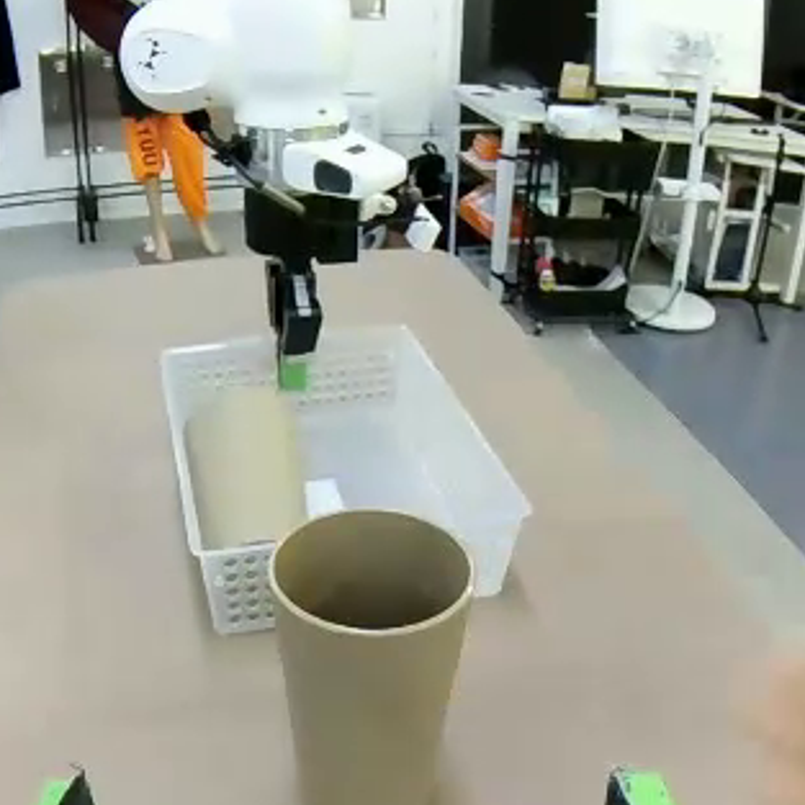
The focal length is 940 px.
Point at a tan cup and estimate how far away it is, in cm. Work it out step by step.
Pixel: (371, 585)
Edges: (286, 682), (451, 682)
Size in pixels = 451 - 286 = 165 px
True size: about 7.1 cm
Distance from the camera = focal length * true size / size in pixels = 940 * 7.1 / 165 = 40.4 cm
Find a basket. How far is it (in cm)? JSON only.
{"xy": [389, 441], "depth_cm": 79.0}
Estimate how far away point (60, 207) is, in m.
3.972
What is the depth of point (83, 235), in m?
3.859
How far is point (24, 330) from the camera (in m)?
0.985
